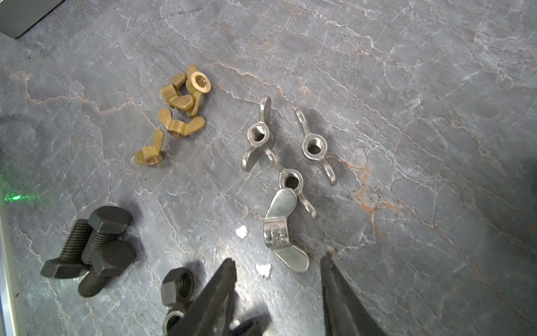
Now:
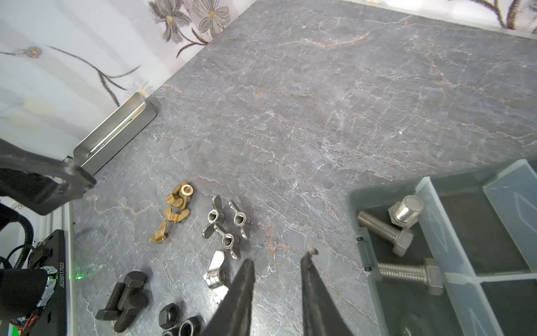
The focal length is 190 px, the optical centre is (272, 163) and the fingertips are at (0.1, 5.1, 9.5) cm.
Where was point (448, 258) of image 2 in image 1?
out of view
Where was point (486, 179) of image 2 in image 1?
out of view
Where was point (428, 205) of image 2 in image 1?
out of view
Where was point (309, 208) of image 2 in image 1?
[445, 147]
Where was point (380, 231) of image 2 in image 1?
out of view
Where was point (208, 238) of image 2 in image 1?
[244, 171]
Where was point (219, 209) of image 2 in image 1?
[267, 124]
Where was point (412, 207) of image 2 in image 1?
out of view
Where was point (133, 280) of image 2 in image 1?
[106, 222]
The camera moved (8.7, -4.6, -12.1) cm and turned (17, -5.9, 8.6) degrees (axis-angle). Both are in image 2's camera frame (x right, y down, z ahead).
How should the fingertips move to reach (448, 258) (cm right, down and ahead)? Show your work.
Same point in image 1: out of view, so can't triangulate
Depth ≈ 15.7 cm
Right of the camera ≈ 14.6 cm
Down from the camera ≈ 7.4 cm
From the fingertips = (right, down, depth) - fingertips = (14.6, 7.4, 15.7) - (0.1, 5.1, 9.5) = (14.5, 2.3, 6.2) cm
Is that point where the fingertips would close? no
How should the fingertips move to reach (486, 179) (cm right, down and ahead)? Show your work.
Same point in image 1: out of view, so can't triangulate
Depth ≈ 17.7 cm
Right of the camera ≈ 20.1 cm
Down from the camera ≈ 1.4 cm
From the fingertips = (right, down, depth) - fingertips = (20.1, 1.4, 17.7) - (0.1, 5.1, 9.5) = (20.0, -3.7, 8.2) cm
Is that point where the fingertips would close? no
